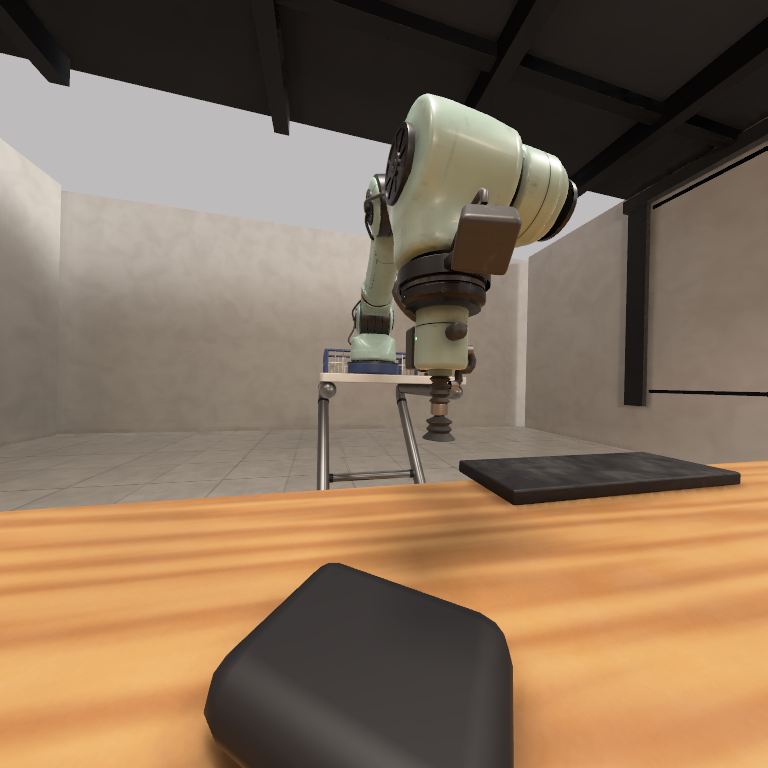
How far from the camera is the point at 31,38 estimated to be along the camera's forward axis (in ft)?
7.457

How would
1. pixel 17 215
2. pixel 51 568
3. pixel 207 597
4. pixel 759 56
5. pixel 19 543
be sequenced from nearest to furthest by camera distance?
pixel 207 597 < pixel 51 568 < pixel 19 543 < pixel 759 56 < pixel 17 215

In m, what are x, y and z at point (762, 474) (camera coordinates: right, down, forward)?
(0.746, 0.178, 0.539)

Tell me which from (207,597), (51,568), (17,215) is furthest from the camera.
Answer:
(17,215)

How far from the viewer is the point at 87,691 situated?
140 mm

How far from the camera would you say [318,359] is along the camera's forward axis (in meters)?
5.464

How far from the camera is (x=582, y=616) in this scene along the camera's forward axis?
0.193m

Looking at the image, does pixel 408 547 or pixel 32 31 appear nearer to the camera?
pixel 408 547

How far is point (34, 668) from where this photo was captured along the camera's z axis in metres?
0.151

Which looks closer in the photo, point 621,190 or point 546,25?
point 546,25

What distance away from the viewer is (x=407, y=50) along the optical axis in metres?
2.488

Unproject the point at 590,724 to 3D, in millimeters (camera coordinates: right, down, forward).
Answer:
(99, 163, 131)

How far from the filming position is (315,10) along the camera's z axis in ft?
6.946

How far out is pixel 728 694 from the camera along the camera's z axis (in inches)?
5.73

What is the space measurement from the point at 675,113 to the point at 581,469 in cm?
452.7

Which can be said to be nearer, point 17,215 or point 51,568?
point 51,568

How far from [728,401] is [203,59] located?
21.982 ft

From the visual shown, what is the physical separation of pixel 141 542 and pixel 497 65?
150.57 inches

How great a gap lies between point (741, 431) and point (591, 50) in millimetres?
4248

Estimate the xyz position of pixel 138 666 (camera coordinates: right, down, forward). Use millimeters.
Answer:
(-137, 158, 153)

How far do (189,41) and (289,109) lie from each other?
91.3 cm

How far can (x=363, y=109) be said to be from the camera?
3.033 metres

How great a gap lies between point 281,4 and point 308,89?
768mm
